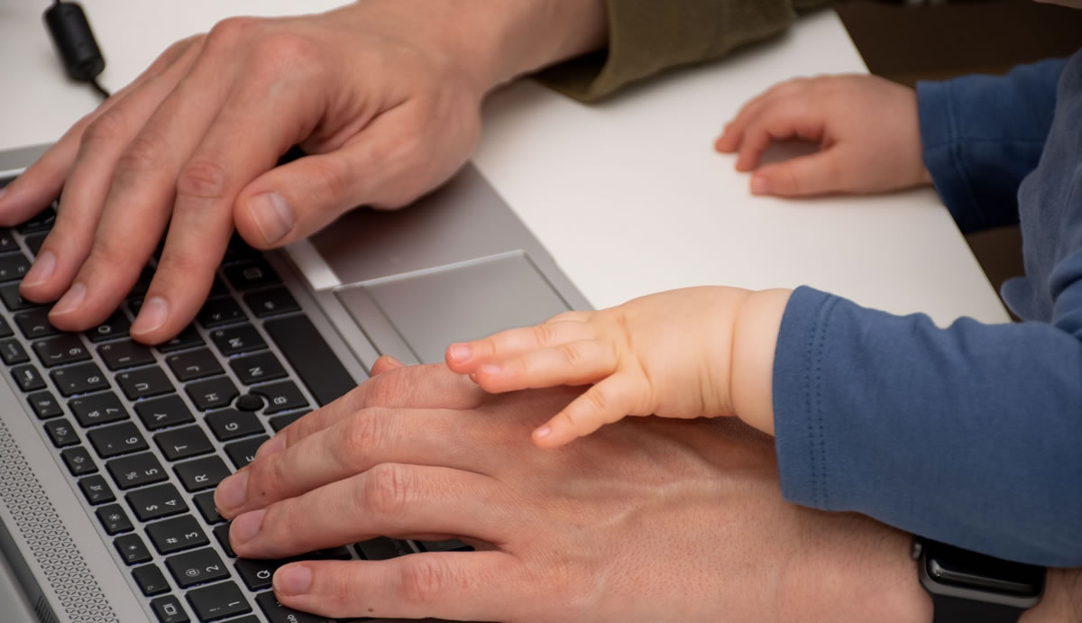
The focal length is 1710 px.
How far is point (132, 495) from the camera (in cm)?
51.3
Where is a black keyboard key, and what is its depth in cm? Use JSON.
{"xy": [310, 357], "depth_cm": 56.5}
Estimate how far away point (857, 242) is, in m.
0.64
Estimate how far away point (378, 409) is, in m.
0.53
